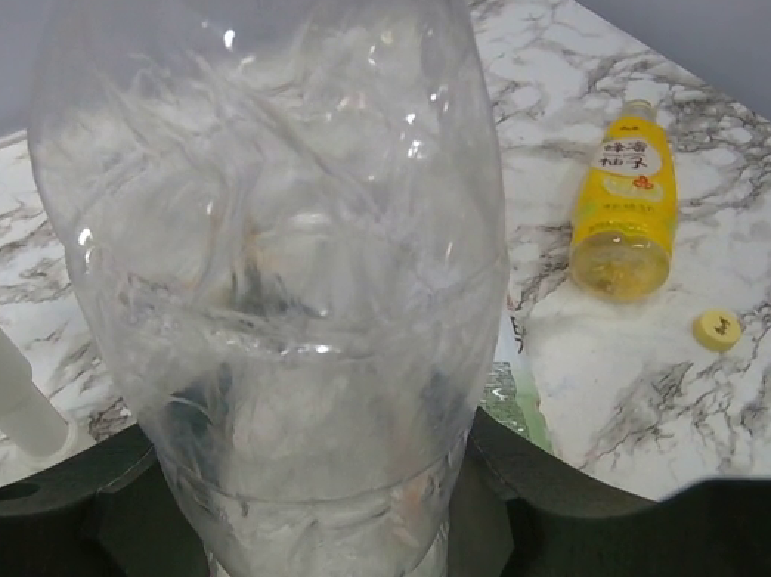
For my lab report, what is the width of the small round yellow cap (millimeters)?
29
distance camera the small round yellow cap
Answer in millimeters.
420
